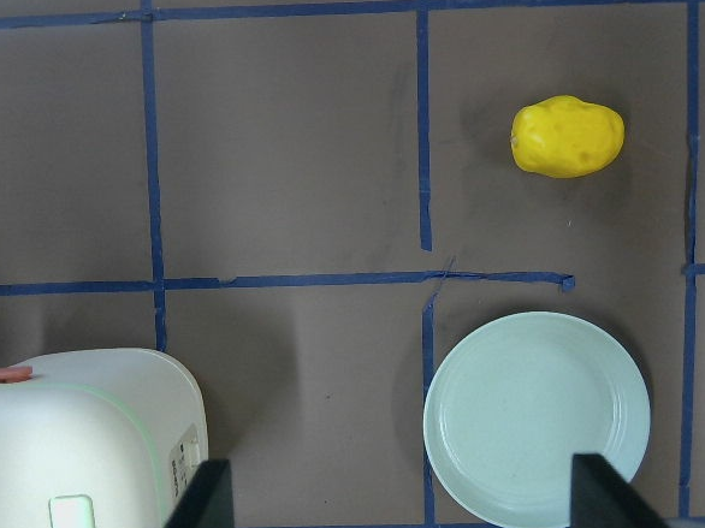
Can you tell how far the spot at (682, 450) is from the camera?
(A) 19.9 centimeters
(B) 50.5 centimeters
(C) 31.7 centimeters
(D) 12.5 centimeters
B
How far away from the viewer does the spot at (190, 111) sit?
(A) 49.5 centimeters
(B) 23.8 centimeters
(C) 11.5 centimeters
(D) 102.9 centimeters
A
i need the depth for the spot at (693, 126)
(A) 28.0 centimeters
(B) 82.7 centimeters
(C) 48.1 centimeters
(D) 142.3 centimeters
C
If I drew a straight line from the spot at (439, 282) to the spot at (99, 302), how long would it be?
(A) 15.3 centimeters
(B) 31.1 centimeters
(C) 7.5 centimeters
B
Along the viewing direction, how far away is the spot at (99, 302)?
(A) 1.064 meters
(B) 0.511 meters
B
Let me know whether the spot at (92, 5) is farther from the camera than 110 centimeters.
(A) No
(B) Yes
A
